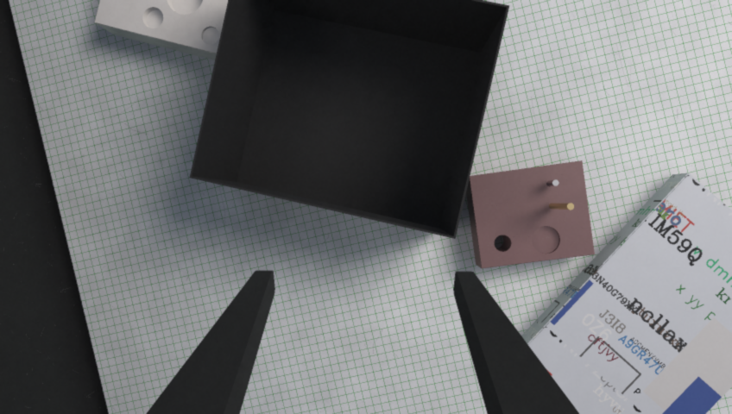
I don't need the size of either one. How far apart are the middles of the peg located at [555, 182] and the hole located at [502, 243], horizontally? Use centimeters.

7.3 centimeters

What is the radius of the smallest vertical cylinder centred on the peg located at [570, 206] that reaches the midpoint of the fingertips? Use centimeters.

16.3 centimeters

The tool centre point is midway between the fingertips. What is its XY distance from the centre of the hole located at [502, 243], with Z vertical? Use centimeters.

11.7 centimeters

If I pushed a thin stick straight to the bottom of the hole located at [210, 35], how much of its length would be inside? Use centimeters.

0.3 centimeters

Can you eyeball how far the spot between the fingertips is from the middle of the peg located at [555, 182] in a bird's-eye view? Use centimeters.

16.5 centimeters

